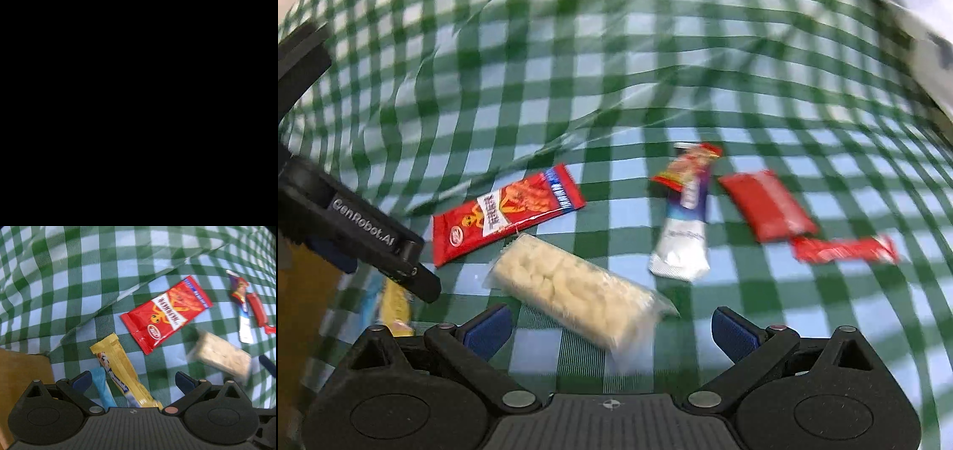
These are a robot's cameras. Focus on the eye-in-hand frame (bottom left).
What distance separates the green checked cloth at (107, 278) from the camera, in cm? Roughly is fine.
About 18 centimetres from the camera.

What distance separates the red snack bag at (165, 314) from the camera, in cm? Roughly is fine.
About 17 centimetres from the camera.

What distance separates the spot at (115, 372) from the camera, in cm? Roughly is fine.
About 15 centimetres from the camera.

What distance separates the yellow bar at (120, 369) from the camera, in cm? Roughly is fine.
About 15 centimetres from the camera.

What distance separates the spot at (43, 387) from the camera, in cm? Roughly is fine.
About 7 centimetres from the camera.

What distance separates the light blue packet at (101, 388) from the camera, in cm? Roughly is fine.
About 16 centimetres from the camera.

